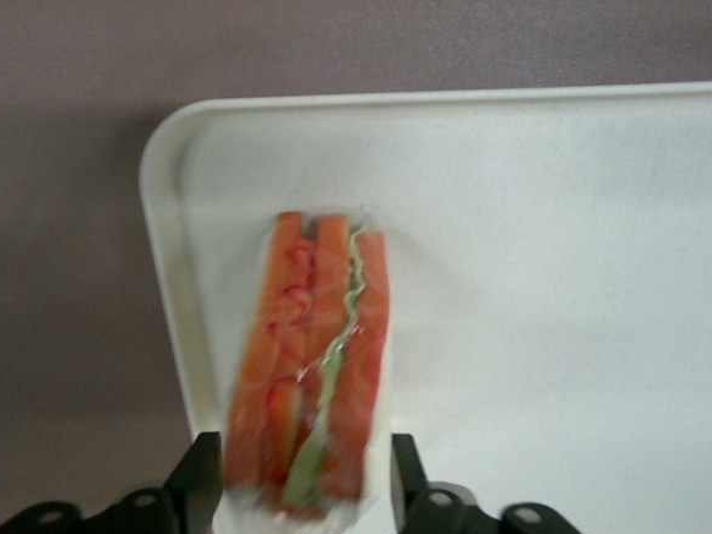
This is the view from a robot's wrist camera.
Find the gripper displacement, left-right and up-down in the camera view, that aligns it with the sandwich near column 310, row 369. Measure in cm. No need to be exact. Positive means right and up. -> (0, 3)
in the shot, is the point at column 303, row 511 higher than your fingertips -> no
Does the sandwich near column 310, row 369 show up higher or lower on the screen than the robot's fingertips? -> higher
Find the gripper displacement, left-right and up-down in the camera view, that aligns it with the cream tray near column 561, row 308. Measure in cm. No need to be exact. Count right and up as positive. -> (11, 4)
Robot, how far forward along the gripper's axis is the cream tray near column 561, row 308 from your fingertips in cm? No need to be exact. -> 6
